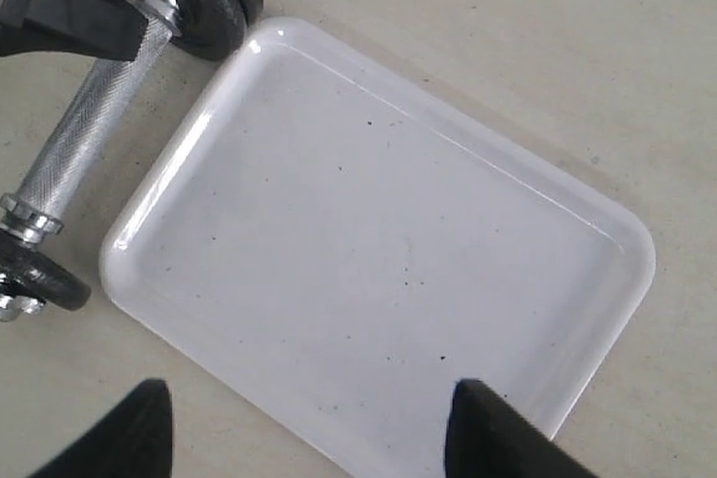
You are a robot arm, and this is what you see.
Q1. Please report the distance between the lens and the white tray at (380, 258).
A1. 34.7 centimetres

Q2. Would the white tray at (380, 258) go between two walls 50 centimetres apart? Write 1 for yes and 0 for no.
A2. 1

